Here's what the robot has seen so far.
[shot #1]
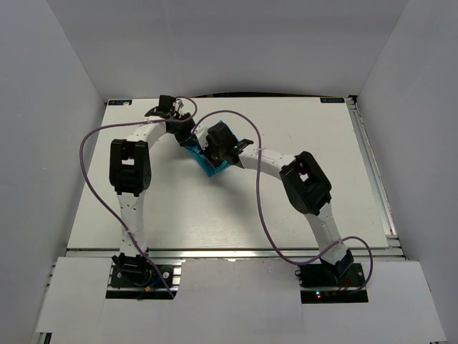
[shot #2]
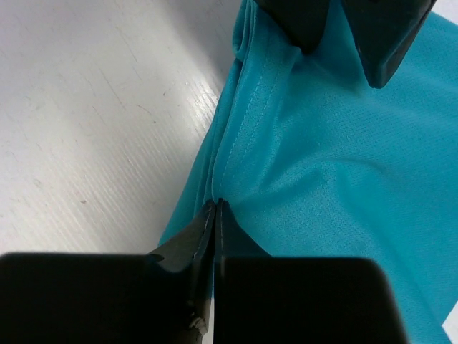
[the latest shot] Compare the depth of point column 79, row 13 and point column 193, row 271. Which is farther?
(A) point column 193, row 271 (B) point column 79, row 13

B

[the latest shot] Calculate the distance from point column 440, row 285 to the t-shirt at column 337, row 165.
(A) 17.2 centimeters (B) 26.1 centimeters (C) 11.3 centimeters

C

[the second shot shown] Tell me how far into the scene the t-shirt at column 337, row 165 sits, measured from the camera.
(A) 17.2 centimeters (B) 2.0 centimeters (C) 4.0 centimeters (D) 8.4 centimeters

A

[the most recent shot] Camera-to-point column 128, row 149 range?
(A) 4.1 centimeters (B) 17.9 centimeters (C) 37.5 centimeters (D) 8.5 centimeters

B

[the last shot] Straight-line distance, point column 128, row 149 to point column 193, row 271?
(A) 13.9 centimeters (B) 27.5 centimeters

A

